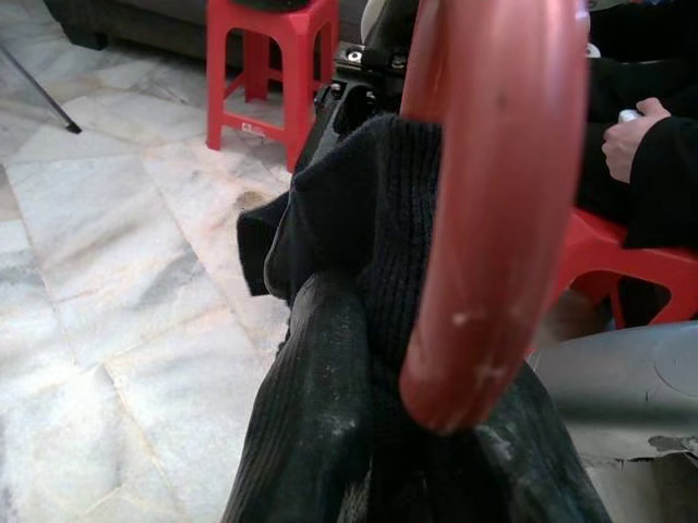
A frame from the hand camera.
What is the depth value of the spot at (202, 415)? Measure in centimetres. 83 centimetres
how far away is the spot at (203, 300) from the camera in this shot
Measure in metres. 0.98 metres
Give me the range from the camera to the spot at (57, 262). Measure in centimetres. 100 centimetres
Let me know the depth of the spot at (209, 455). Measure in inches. 31 inches
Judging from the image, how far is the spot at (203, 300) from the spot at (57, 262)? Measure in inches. 14 inches
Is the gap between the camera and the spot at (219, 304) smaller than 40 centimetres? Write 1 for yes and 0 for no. 0
